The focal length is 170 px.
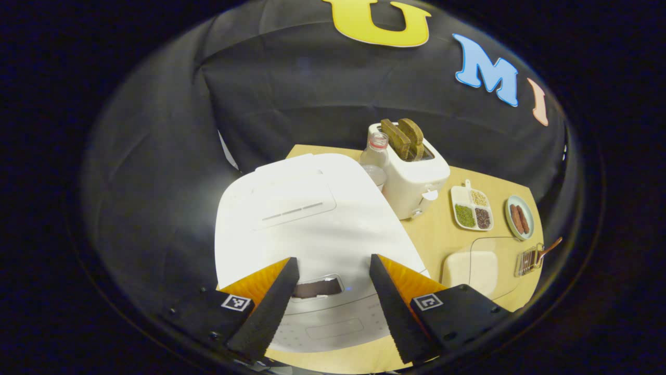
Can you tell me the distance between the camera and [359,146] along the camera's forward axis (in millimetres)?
653

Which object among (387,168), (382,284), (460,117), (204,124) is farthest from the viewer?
(204,124)

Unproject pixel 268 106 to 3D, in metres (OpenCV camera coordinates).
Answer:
(-0.244, -0.355, 0.520)

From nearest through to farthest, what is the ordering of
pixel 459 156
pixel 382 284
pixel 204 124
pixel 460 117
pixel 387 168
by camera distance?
pixel 382 284
pixel 387 168
pixel 460 117
pixel 204 124
pixel 459 156

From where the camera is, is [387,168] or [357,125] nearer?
[387,168]

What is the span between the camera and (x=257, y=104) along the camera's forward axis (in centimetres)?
51.2

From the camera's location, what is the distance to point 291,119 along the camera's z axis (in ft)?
1.852

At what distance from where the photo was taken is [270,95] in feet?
1.585

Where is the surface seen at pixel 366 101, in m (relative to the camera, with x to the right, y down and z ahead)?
(0.111, -0.338, 0.482)

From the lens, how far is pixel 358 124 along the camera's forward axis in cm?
56.6

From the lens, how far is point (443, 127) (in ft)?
1.647

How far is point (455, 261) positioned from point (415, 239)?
5.52 inches

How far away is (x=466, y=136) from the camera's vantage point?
19.47 inches

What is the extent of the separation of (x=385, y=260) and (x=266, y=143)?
0.701 m

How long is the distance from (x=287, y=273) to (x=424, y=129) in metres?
0.659

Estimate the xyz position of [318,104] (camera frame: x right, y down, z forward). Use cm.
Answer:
(-5.1, -33.7, 50.9)

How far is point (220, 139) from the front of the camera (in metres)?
0.633

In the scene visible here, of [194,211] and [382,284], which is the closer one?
[382,284]

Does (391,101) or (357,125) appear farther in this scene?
(357,125)

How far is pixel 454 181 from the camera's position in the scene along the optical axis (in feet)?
1.625

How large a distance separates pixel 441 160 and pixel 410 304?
35.1 centimetres

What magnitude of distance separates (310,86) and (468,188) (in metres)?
0.675

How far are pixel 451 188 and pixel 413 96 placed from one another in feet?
1.242
